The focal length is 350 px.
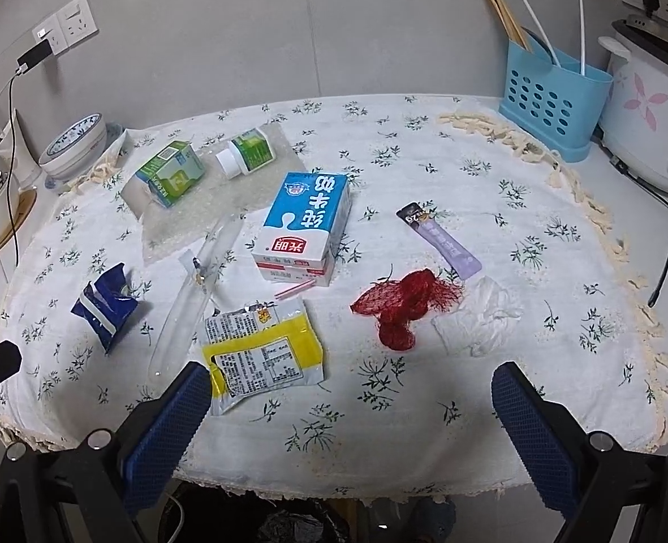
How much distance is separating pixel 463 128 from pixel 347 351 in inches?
14.26

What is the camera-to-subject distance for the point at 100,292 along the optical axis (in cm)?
30.5

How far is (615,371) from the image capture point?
0.219 m

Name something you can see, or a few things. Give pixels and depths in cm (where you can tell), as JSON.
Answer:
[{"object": "yellow packet", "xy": [262, 349], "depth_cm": 27.0}, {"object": "green-labelled bottle", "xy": [248, 151], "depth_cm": 39.5}, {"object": "blue wrapper", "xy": [106, 307], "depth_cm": 30.1}, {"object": "blue milk carton", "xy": [304, 228], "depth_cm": 30.5}, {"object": "clear plastic tube", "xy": [191, 293]}, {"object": "blue utensil caddy", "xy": [553, 98], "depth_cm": 35.2}]

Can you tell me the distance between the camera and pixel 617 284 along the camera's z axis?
26.6 centimetres

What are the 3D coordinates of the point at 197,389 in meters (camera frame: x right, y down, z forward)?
(-0.042, 0.036, 0.096)

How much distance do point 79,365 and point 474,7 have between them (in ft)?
2.287

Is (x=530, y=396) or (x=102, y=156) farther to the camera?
(x=102, y=156)

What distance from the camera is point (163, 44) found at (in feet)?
1.471

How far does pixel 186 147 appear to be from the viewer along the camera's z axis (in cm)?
39.4

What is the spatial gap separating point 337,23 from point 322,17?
0.025 meters

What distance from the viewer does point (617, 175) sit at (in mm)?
365

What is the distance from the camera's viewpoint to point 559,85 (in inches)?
12.98

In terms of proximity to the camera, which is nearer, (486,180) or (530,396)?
(530,396)

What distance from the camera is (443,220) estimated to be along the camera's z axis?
0.343 meters

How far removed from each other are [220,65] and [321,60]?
17.2 centimetres

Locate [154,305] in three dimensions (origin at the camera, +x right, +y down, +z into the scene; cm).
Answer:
(-18.6, 3.5, 32.5)

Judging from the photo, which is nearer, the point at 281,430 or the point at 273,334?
the point at 281,430
